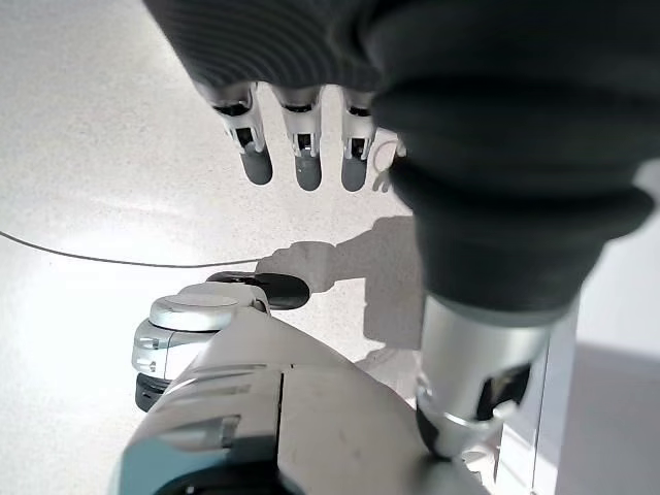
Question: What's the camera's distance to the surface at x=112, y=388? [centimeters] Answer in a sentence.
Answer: The surface at x=112, y=388 sits about 60.3 centimetres away.

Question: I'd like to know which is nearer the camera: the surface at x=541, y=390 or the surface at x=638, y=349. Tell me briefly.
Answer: Should be the surface at x=638, y=349.

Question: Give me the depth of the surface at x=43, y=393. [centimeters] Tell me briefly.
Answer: Around 58.2 centimetres.

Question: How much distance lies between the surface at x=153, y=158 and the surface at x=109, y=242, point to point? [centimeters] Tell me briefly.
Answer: Around 18.2 centimetres.

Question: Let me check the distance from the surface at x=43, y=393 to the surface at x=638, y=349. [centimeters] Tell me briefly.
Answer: Straight line: 96.3 centimetres.

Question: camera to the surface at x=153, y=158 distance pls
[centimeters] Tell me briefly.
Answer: About 61.8 centimetres from the camera.

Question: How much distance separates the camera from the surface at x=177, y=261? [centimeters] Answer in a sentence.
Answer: That's 63.0 centimetres.

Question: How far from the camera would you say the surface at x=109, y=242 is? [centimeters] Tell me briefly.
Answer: Roughly 60.4 centimetres from the viewpoint.

